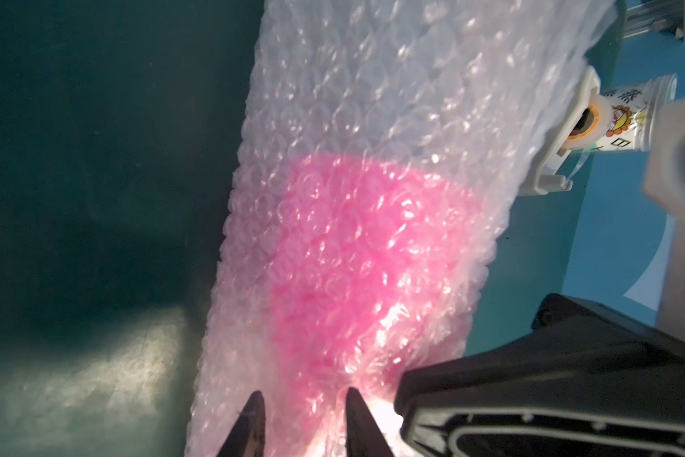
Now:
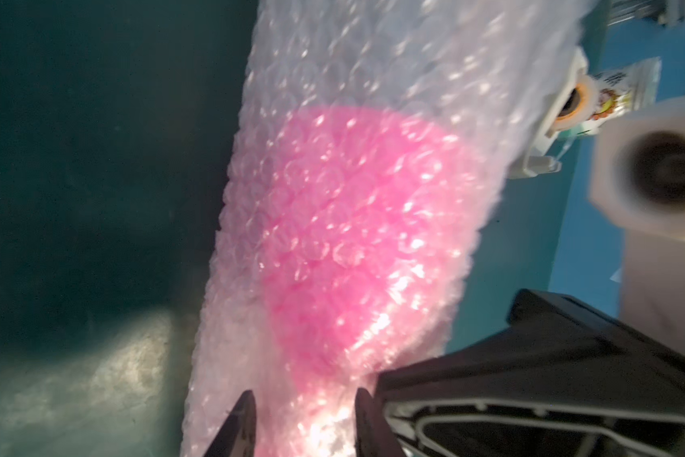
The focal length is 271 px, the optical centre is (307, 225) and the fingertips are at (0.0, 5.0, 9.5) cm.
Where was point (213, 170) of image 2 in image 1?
[218, 193]
